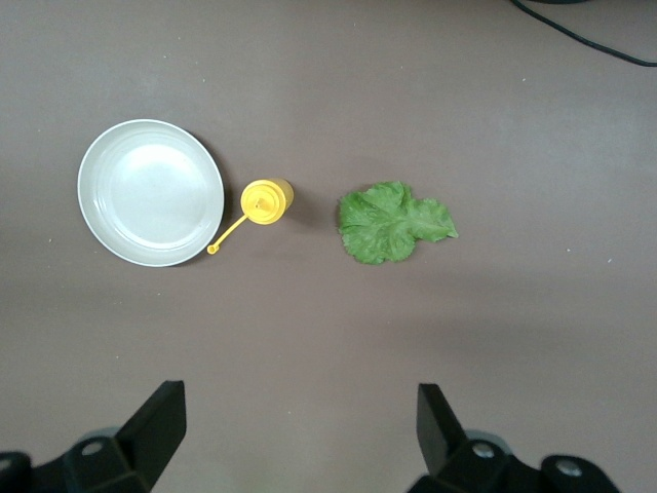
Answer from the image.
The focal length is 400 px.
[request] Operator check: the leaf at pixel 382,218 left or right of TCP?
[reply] right
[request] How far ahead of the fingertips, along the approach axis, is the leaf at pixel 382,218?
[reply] approx. 39.9 cm
